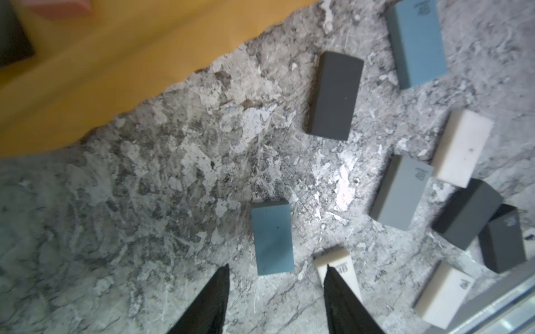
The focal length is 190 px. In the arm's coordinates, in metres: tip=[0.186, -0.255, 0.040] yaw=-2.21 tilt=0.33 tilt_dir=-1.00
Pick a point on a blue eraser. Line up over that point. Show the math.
Blue eraser: pixel (272, 237)
Where the gripper would land: (269, 248)
Error right in the image ≈ 0.002 m
Error up in the image ≈ 0.008 m
Image right, in the arm's axes = (cos(yaw), sin(yaw)) = (cos(-2.21), sin(-2.21)) = (-0.597, -0.803)
Image up, in the arm's axes = (-sin(yaw), cos(yaw)) = (0.803, -0.597)
Move = error right × image right + error up × image up = 0.002 × (-0.597, -0.803) + 0.008 × (0.803, -0.597) = (0.005, -0.006) m
Goal = tip + move = (0.186, -0.255) + (0.005, -0.006) = (0.191, -0.261) m
Length of the move = √(0.005² + (-0.006)²) = 0.008 m
Lined up before the move (within 0.02 m)? 0.008 < 0.02, so yes
